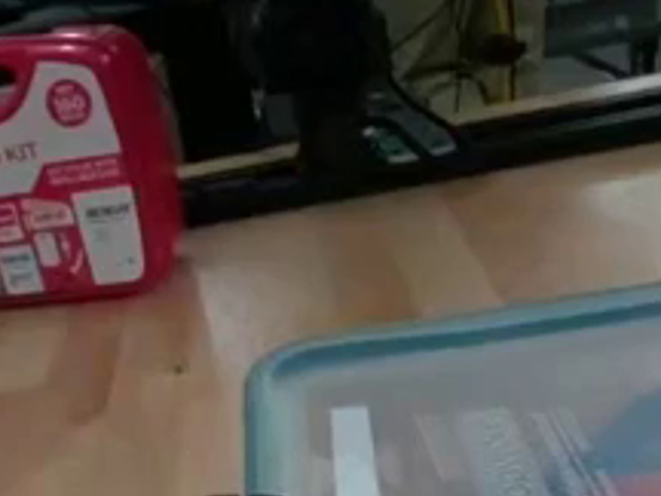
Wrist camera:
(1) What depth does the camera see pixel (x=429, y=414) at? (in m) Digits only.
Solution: 0.343
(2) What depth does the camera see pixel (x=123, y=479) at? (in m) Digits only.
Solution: 0.442
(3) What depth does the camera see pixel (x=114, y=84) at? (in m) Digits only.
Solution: 0.607
